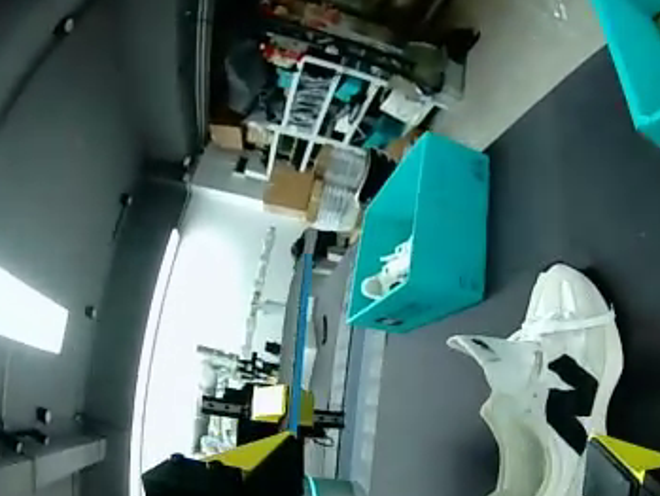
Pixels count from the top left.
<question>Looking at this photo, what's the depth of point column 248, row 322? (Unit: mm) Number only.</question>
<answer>4240</answer>
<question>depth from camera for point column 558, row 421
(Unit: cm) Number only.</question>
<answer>29.0</answer>
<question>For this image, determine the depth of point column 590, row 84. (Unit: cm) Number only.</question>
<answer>45.5</answer>
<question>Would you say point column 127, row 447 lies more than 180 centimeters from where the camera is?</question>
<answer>yes</answer>
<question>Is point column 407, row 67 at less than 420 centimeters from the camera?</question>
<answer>yes</answer>
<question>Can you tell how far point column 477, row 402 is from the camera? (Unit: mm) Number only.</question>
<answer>544</answer>
